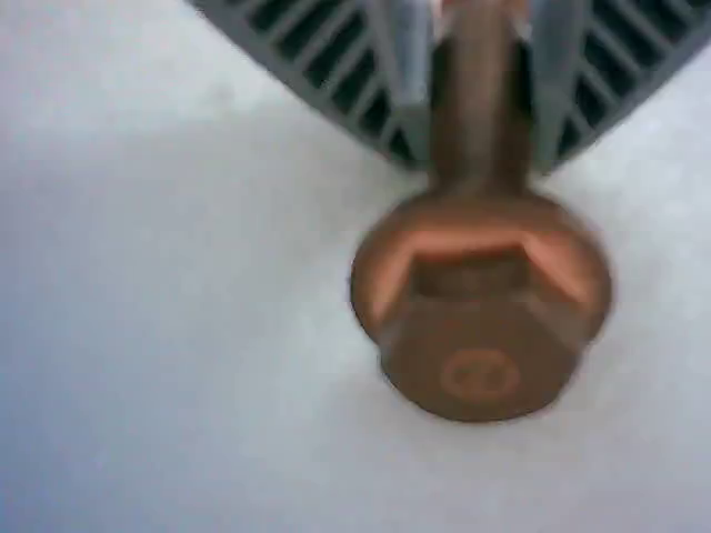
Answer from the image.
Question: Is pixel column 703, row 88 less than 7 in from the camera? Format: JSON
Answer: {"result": true}

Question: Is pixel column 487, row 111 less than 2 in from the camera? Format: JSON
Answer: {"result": false}

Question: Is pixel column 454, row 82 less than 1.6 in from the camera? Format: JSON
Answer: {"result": false}

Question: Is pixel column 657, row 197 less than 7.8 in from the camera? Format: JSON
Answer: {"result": true}

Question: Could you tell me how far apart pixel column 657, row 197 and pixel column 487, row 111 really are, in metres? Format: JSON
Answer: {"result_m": 0.036}

